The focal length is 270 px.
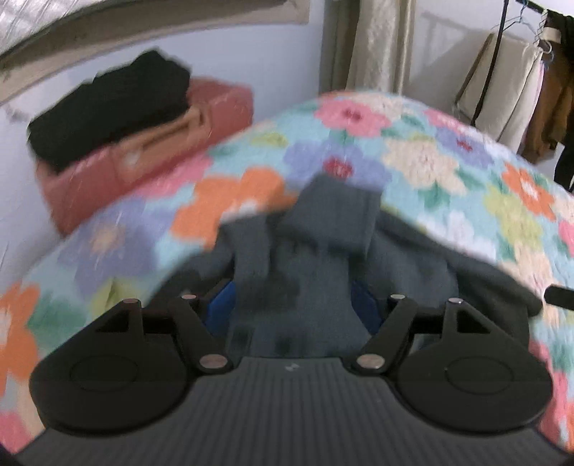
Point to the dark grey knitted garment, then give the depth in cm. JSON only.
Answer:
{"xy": [323, 257], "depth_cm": 24.3}

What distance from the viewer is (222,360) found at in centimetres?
6.3

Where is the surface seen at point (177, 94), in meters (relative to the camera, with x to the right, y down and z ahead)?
(-0.181, -0.224, 0.375)

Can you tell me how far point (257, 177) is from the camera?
34.4cm

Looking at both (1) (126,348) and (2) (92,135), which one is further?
(2) (92,135)

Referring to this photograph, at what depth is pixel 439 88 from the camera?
1.029 meters

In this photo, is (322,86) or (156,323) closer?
(156,323)

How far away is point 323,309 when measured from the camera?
20.9 cm

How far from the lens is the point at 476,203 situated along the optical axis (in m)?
0.339

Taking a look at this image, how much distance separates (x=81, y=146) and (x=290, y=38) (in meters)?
1.031

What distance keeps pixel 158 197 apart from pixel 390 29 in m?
1.063

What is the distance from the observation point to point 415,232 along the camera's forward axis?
0.263 metres

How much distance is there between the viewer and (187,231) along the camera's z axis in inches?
10.99

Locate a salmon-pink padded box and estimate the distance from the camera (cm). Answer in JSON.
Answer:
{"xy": [150, 161], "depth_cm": 37.2}

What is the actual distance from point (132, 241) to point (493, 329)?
311mm

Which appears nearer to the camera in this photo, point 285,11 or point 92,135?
point 92,135

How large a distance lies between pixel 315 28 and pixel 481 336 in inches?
54.17

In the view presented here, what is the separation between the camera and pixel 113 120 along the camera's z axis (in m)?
0.314

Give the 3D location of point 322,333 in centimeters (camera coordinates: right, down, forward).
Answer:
(2.6, 7.7, 19.6)
